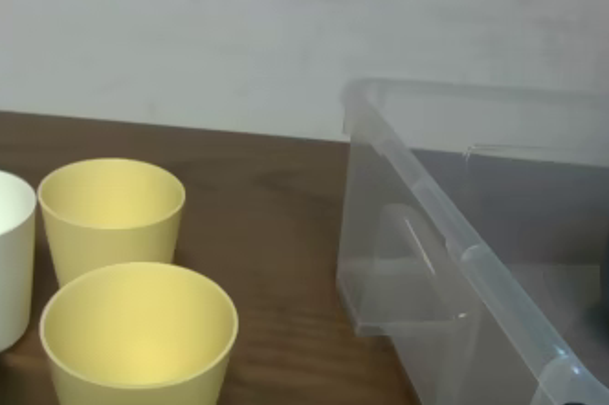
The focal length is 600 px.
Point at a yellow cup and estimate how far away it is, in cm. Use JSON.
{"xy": [140, 321], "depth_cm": 27.3}
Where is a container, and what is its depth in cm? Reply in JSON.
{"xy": [494, 171], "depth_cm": 40.8}
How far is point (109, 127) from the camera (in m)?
0.586
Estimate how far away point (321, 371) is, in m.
0.340
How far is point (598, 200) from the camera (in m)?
0.425
